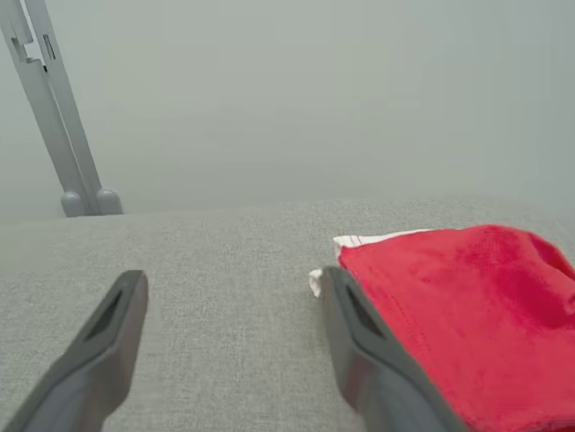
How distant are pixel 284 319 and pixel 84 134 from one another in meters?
0.580

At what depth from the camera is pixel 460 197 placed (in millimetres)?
481

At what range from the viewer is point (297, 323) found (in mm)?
300

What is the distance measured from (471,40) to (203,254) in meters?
0.558

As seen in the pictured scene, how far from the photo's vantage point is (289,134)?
0.751 metres

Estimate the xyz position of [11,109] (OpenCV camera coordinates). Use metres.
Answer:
(-0.460, -0.181, 0.680)

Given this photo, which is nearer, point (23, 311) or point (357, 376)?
point (357, 376)

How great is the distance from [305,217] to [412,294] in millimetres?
190

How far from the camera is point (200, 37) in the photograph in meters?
0.657

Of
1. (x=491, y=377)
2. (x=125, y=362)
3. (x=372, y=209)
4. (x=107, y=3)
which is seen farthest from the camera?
(x=107, y=3)

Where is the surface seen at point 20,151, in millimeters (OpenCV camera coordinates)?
(-471, -117, 718)

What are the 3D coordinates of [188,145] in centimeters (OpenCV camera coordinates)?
(-17.0, -12.0, 74.5)

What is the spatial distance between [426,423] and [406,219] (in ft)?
1.221

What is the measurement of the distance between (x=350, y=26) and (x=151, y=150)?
36.8 cm

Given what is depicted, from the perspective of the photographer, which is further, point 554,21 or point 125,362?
point 554,21

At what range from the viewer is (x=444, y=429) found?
0.068 meters

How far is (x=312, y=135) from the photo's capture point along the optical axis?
757mm

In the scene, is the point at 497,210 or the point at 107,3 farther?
the point at 107,3

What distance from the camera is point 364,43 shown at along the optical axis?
690 mm

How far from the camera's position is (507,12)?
692 millimetres

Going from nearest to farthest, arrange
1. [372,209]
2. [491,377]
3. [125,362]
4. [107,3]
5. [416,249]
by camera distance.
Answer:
[125,362], [491,377], [416,249], [372,209], [107,3]

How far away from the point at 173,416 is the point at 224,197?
0.588 metres

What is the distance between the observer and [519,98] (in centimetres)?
76.1
